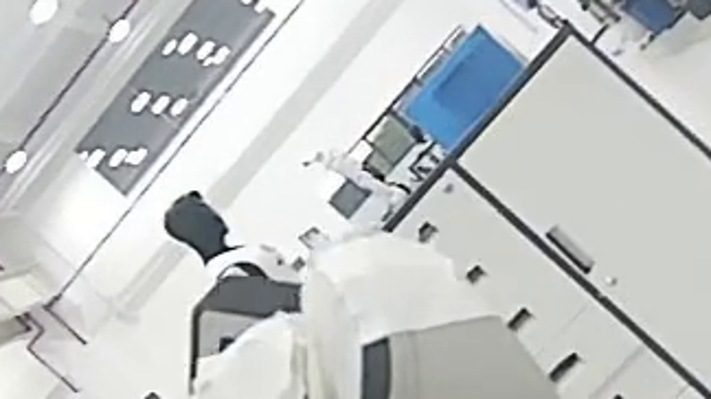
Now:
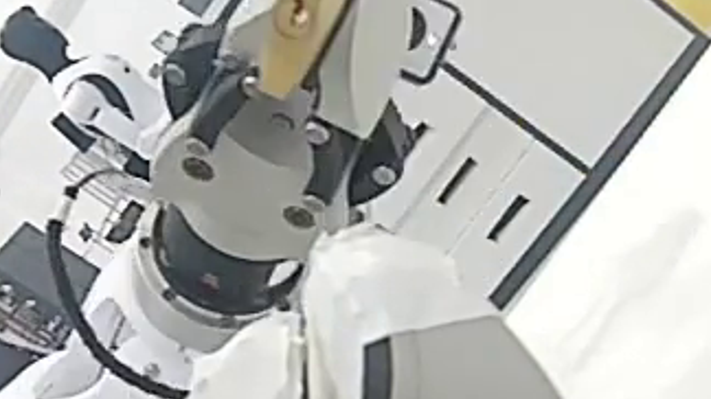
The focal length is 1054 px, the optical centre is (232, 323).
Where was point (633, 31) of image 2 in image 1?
out of view
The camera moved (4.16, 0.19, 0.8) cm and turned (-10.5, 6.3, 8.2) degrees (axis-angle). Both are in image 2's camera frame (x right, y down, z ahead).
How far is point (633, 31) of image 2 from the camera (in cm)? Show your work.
Same point in image 1: out of view, so can't triangulate
Estimated depth ≈ 256.4 cm
